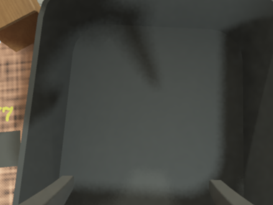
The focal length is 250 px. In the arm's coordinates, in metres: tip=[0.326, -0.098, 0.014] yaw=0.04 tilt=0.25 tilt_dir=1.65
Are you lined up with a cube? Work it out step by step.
Cube: at (9, 12)
Where the gripper would land: (142, 167)
Error right in the picture ≈ -0.110 m
Error up in the picture ≈ 0.125 m
Picture right, in the arm's axes = (cos(yaw), sin(yaw)) = (cos(0.04), sin(0.04)) = (0.999, 0.040)
Picture up, in the arm's axes = (-sin(yaw), cos(yaw)) = (-0.040, 0.999)
Move = error right × picture right + error up × picture up = -0.110 × (0.999, 0.040) + 0.125 × (-0.040, 0.999) = (-0.115, 0.120) m
Goal = tip + move = (0.326, -0.098) + (-0.115, 0.120) = (0.211, 0.022) m
Distance to move = √((-0.115)² + 0.120²) = 0.166 m
Lined up (within 0.02 m)? 0.166 ≥ 0.02, so no
